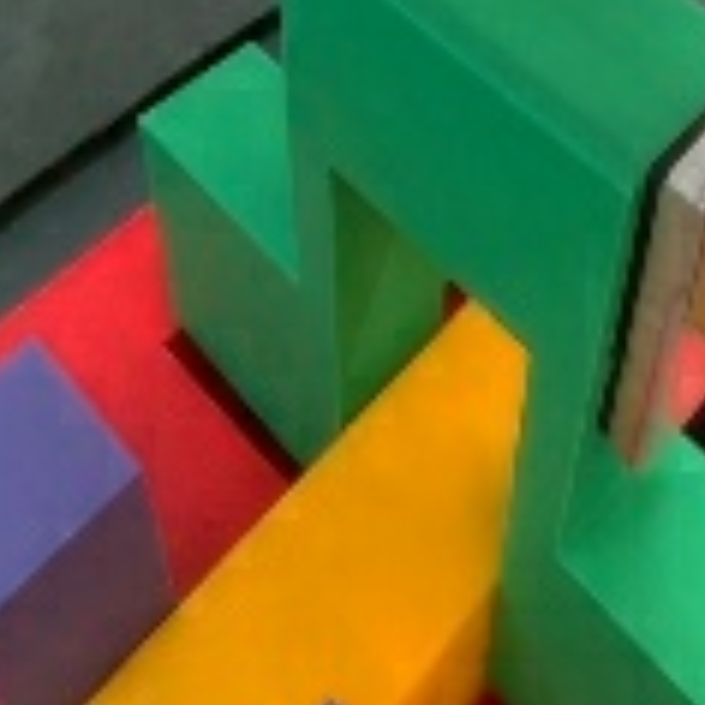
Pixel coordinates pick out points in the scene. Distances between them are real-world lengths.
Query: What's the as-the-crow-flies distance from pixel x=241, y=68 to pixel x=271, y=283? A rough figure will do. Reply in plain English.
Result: The Euclidean distance from pixel x=241, y=68 to pixel x=271, y=283 measures 5 cm.
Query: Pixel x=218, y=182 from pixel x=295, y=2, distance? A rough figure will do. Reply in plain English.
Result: The real-world distance between pixel x=218, y=182 and pixel x=295, y=2 is approximately 5 cm.
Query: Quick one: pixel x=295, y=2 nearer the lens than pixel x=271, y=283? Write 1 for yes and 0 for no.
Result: 1
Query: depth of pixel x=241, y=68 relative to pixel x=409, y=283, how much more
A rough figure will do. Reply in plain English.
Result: Along the optical axis, pixel x=241, y=68 is offset behind pixel x=409, y=283 by 3 cm.
